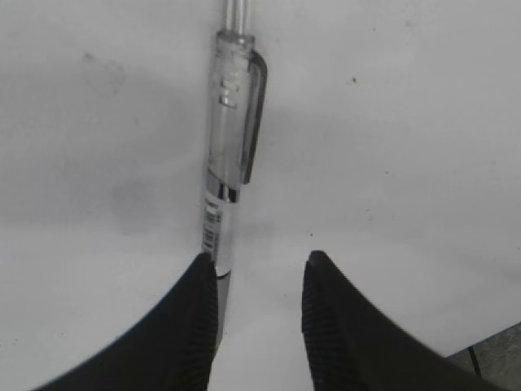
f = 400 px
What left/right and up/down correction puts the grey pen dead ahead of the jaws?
You'd go 0.005 m left and 0.055 m up.

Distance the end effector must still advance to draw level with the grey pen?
About 0.015 m, forward only.

